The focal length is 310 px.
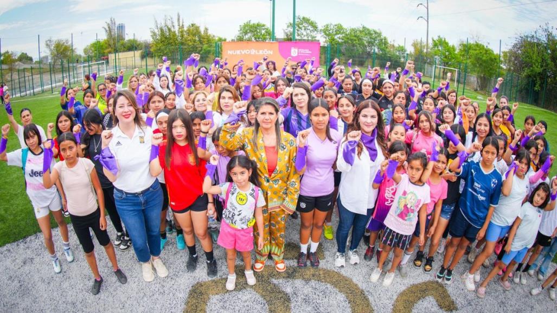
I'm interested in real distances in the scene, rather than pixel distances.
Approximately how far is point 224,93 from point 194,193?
1.31 meters

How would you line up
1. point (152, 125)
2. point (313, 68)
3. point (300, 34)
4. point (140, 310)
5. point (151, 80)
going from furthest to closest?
point (300, 34) → point (313, 68) → point (151, 80) → point (152, 125) → point (140, 310)

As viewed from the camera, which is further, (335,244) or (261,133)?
(335,244)

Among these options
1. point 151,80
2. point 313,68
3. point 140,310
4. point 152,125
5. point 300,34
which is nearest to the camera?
point 140,310

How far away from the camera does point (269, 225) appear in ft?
12.1

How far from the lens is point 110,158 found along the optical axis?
3031 mm

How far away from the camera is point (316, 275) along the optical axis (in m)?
3.79

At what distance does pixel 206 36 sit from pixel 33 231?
129 feet

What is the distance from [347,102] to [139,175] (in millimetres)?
2650

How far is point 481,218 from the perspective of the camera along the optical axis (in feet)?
11.5

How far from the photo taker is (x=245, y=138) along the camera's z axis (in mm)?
3393

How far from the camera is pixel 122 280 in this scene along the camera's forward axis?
3.63 metres

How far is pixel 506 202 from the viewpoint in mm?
3459

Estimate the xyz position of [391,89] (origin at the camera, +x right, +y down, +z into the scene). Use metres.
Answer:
(2.04, -1.21, 5.62)

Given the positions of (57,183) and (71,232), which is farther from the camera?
(71,232)

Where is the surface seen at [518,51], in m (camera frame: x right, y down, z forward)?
(16.88, -7.37, 21.97)

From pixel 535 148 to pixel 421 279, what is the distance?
7.39 feet

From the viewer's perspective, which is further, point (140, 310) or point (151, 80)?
point (151, 80)

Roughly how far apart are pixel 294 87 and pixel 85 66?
28.6m

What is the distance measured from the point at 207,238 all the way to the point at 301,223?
114 cm

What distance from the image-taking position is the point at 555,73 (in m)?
19.0

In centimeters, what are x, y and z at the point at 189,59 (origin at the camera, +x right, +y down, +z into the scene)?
(-195, -213, 684)

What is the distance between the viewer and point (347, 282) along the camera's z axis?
12.2 feet
